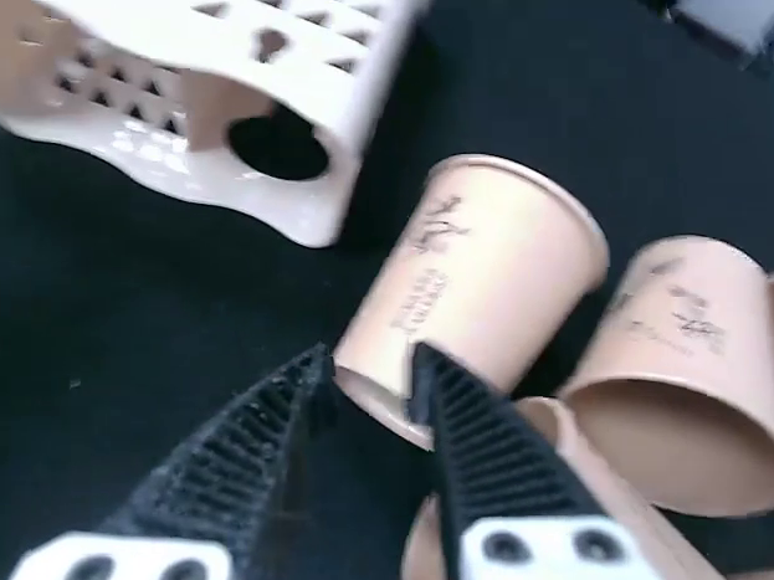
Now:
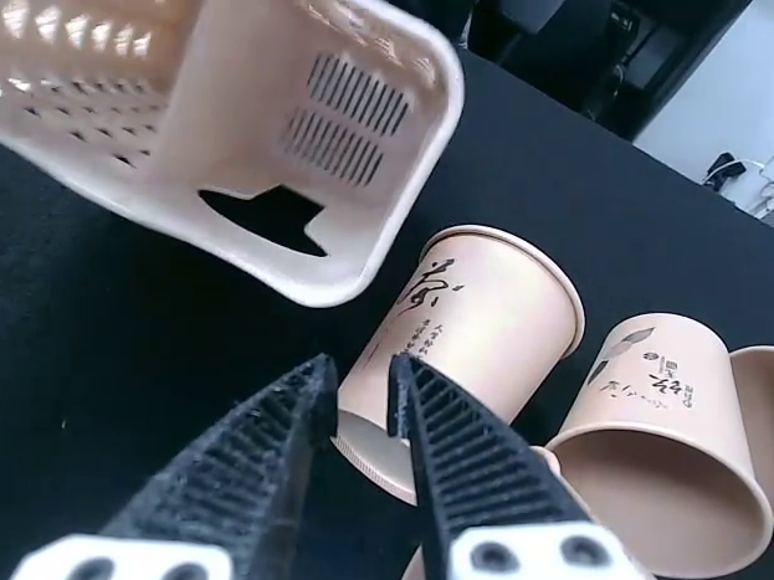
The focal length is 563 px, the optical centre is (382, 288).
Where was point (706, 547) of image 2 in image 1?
[727, 488]
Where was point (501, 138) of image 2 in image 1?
[523, 43]
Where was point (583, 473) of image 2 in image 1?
[601, 412]
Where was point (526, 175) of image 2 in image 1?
[550, 86]
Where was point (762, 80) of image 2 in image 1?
out of view
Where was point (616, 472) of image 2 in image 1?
[637, 410]
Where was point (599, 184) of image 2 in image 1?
[633, 91]
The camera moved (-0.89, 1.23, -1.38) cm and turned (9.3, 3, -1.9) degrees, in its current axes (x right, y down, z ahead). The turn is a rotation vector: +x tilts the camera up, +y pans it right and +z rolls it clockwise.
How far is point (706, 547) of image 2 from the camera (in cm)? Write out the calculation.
Same point in image 1: (727, 488)
Lens distortion: small
Without the rotation = (727, 488) rotated by (-9.3, -3, 1.9) degrees = (703, 602)
Disparity in y = 602 − 547 = 55 px
Pixels from centre = 602 − 288 = 314 px
Depth = (focal length × move down − pixels from centre × move ahead) ÷ disparity = (563 × 1.23 − 314 × (-1.38)) ÷ 55 = (692.49 − (-433.32)) ÷ 55 = 1125.81 ÷ 55 = 20.5 cm
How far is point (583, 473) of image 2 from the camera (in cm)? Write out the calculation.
Same point in image 1: (601, 412)
Lens distortion: small
Without the rotation = (601, 412) rotated by (-9.3, -3, 1.9) degrees = (572, 516)
Disparity in y = 516 − 473 = 43 px
Pixels from centre = 516 − 288 = 228 px
Depth = (focal length × move down − pixels from centre × move ahead) ÷ disparity = (563 × 1.23 − 228 × (-1.38)) ÷ 43 = (692.49 − (-314.64)) ÷ 43 = 1007.13 ÷ 43 = 23.4 cm
